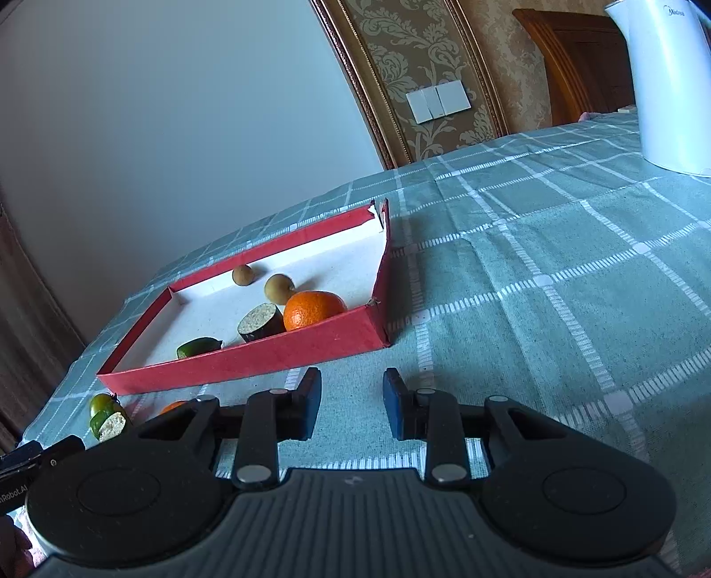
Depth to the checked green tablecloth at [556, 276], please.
7.6 inches
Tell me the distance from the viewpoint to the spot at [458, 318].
7.9 inches
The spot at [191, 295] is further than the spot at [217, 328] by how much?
4.0 inches
